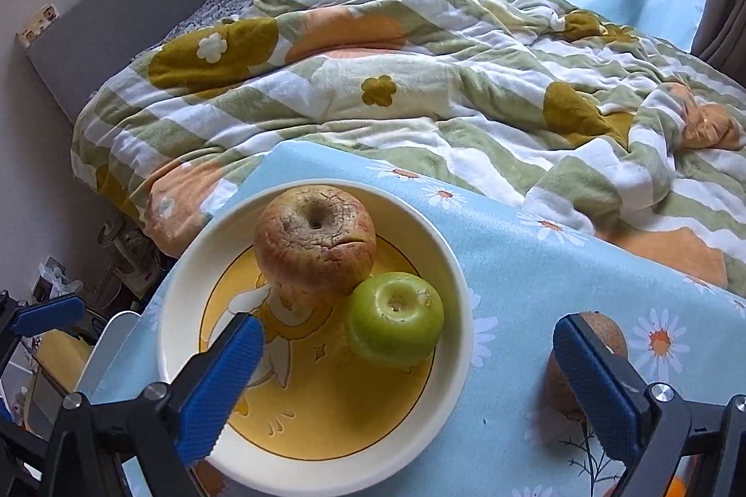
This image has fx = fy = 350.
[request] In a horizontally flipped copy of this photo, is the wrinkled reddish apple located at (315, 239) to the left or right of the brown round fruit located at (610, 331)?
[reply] Right
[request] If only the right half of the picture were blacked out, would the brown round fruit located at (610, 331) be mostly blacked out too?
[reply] Yes
